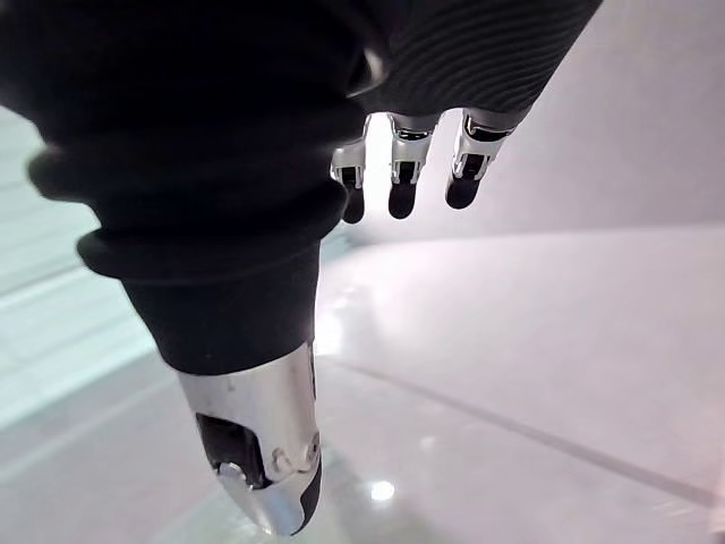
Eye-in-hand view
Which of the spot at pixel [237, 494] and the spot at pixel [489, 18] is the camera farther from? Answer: spot at pixel [237, 494]
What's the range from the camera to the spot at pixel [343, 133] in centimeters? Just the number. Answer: 6.2
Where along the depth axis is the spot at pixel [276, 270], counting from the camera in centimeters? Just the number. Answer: 6.9
